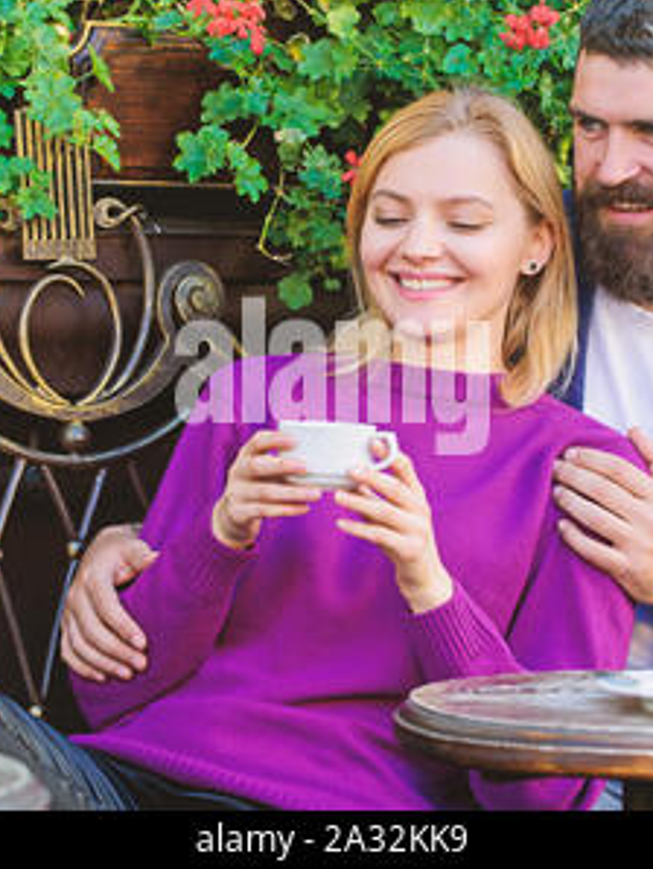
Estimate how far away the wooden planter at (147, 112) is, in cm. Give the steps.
Opposite edges: (129, 27), (129, 180)
True size ≈ 27.9 cm
Apparent size = 180 − 27 = 153 px
Focal length ≈ 1830 px
Depth = focal length × true size ÷ apparent size = 1830 × 27.9 ÷ 153 = 333.7 cm
